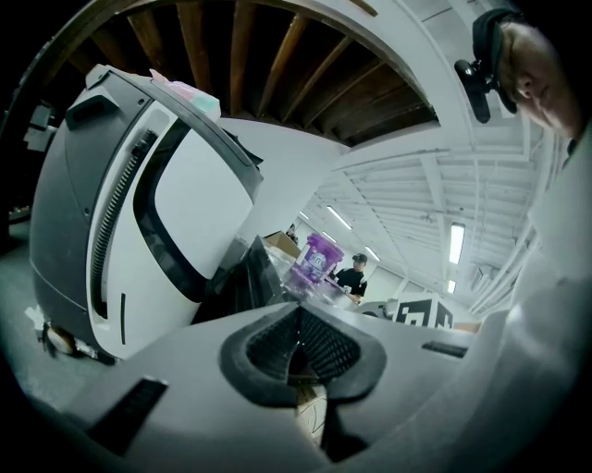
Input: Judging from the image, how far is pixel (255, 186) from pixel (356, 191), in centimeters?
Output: Roughly 293.2 centimeters in a straight line.
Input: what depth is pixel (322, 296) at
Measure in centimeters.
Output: The camera is 41.6 centimeters from pixel (322, 296).
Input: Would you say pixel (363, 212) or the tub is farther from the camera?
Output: Probably pixel (363, 212).
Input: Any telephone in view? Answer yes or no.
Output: no
